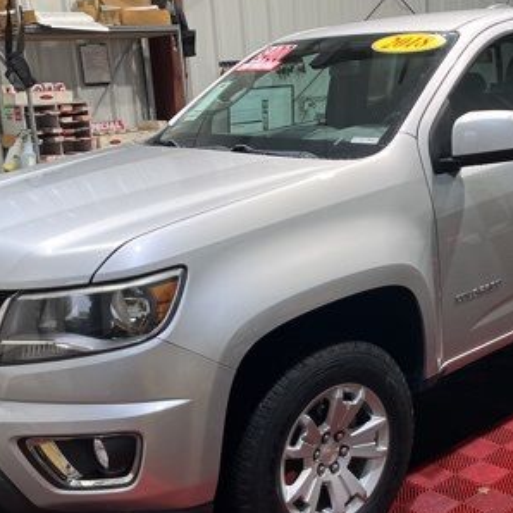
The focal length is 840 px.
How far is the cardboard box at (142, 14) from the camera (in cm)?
641.4
